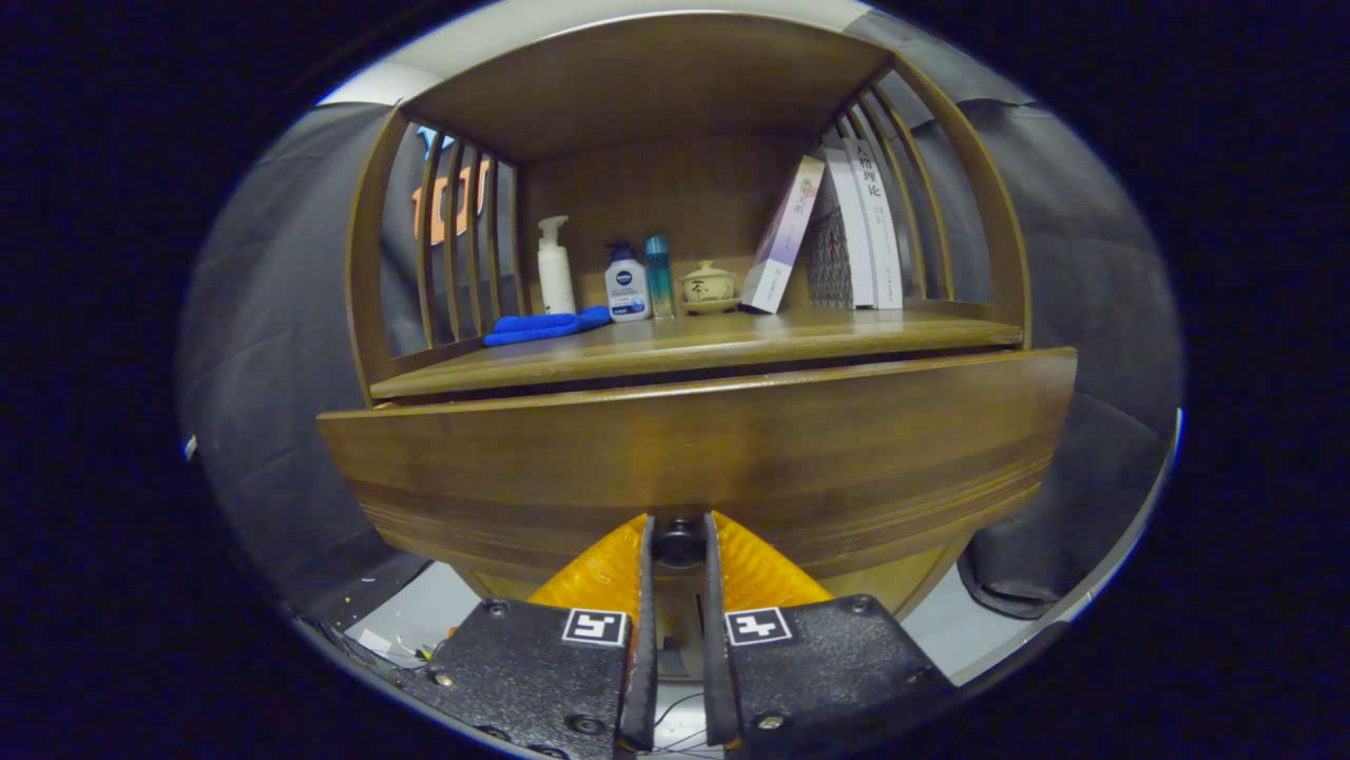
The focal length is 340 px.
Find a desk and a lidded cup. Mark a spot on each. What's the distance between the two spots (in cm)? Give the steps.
Desk: pixel (739, 344), depth ~ 17.7 cm
Lidded cup: pixel (708, 285), depth ~ 43.0 cm
Offset across the image ~ 12.5 cm
Depth offset = 43.0 - 17.7 = 25.3 cm
Distance = sqrt(offset across the image**2 + depth offset**2) = sqrt(12.5**2 + 25.3**2) = 28.2 cm
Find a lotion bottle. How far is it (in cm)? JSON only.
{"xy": [625, 283], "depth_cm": 47.1}
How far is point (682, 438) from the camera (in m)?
0.132
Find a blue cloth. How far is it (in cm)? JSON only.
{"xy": [545, 325], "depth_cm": 39.0}
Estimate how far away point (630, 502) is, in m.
0.141
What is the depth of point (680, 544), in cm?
11.9
